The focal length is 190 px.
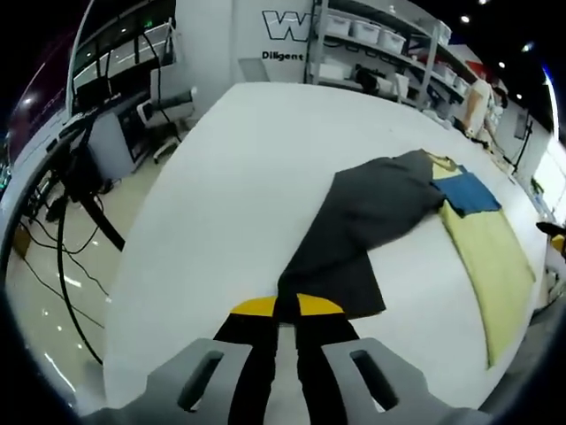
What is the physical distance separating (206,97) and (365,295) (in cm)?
238.5

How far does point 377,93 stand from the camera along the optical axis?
165.9 cm

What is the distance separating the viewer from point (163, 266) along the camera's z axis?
0.137m

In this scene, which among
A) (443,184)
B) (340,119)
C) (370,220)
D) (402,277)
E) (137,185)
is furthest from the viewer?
(137,185)

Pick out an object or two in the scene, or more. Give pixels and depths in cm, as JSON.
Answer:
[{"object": "dark sleeve", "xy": [354, 239], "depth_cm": 16.7}, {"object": "white desk", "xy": [221, 177], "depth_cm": 22.3}]

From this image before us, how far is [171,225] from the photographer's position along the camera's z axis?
168 mm

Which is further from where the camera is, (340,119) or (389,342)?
(340,119)

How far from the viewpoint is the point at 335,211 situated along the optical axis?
0.184 metres

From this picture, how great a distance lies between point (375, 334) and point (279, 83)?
3.160 ft

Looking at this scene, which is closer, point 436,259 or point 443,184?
point 436,259

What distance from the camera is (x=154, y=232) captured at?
16.0 centimetres

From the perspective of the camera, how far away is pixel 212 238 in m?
0.163

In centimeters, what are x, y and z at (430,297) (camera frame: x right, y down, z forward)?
(13.8, 8.2, 12.8)

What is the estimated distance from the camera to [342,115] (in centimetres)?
44.4

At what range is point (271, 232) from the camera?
0.173 metres

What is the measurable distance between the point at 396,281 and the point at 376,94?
226.4 centimetres

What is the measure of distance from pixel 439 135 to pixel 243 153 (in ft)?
2.662

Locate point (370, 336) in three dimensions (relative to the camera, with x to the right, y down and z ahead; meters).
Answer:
(0.064, 0.095, 0.110)
